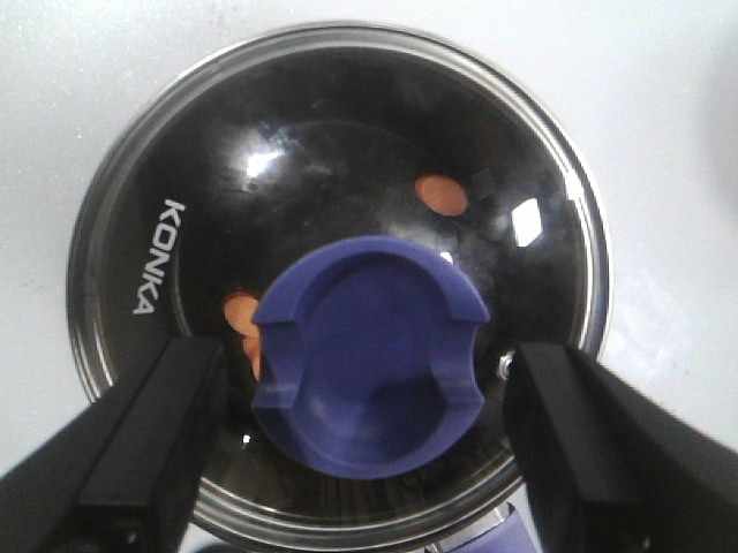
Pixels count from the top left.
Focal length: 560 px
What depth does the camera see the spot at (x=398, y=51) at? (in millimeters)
183 millimeters

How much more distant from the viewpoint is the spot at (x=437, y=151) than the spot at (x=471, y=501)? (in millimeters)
43 millimeters

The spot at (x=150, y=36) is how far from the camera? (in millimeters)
255 millimeters

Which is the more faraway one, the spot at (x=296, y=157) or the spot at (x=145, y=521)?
the spot at (x=296, y=157)

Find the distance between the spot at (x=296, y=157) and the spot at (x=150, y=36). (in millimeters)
87 millimeters

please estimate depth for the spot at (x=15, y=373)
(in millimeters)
264 millimeters

